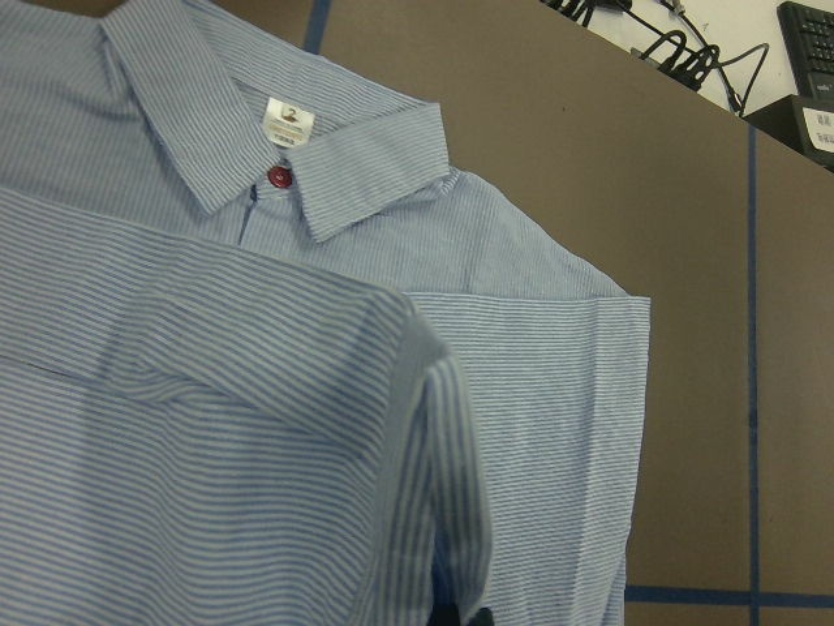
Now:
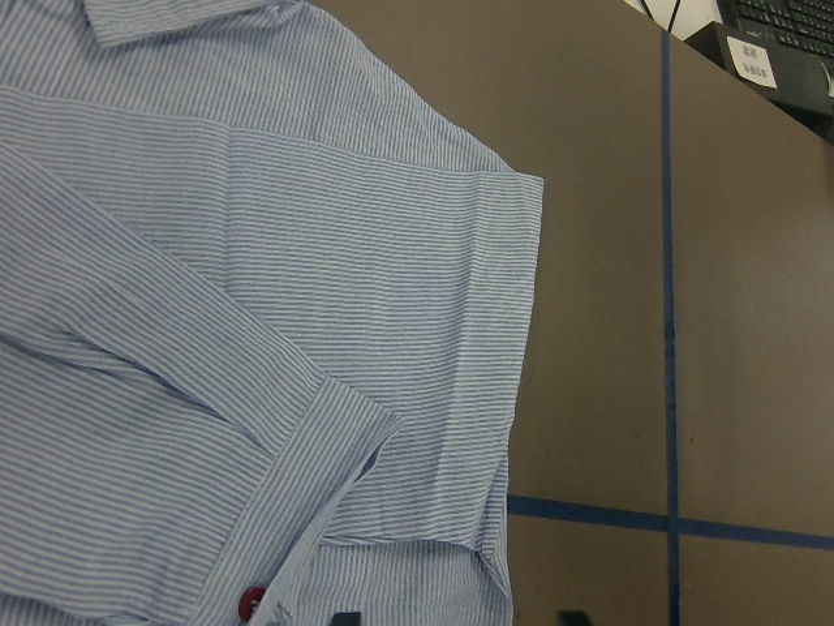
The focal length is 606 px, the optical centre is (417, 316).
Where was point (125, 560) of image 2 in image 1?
out of view
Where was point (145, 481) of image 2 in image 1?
out of view
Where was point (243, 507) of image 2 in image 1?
out of view
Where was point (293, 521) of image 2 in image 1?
out of view
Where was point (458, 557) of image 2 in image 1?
out of view
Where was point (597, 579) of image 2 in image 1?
out of view
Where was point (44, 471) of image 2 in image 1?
out of view
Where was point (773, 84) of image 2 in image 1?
out of view
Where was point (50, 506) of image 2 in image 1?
out of view
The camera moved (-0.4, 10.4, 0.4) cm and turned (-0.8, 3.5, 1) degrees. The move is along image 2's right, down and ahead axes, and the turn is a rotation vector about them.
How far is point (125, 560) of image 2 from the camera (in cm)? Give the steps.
Same point in image 1: out of view, so can't triangulate
Depth by eye ~ 23.4 cm
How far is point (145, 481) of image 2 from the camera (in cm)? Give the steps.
Same point in image 1: out of view, so can't triangulate
Depth by eye ~ 24.1 cm
